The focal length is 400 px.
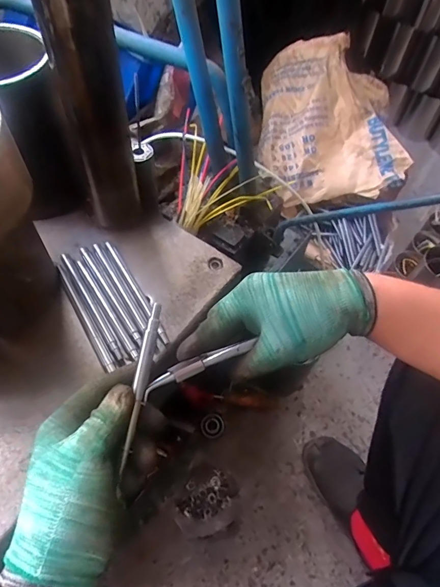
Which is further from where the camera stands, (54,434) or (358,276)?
(358,276)

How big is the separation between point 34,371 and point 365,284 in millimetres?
350

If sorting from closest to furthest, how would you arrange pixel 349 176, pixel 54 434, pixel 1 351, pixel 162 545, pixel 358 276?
pixel 54 434
pixel 358 276
pixel 1 351
pixel 162 545
pixel 349 176

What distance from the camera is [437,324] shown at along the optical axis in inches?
12.46

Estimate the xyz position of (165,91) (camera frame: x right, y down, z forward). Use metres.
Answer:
(-0.093, -0.348, 0.688)

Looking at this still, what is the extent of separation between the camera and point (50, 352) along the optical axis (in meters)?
0.45

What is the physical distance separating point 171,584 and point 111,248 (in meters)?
0.59

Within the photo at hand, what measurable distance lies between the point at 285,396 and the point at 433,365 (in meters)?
0.56

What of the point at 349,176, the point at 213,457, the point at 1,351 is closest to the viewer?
the point at 1,351

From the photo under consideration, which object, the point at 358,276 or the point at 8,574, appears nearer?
the point at 8,574

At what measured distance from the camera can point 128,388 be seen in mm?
311

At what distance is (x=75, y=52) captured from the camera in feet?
1.16

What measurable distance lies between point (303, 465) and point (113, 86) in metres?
0.74

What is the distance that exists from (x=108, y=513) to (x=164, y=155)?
0.67 m

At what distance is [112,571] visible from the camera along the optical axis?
2.254ft

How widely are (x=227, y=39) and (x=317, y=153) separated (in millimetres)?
578

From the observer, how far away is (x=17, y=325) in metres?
0.45

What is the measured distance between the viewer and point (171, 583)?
0.69 m

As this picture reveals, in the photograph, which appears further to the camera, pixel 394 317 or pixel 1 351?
pixel 1 351

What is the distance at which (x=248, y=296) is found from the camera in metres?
0.33

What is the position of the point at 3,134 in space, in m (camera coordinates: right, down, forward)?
(-0.170, -0.125, 0.314)

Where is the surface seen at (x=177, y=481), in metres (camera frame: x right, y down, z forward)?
(-0.082, 0.362, 0.770)

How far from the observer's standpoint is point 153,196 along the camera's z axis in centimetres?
55.9
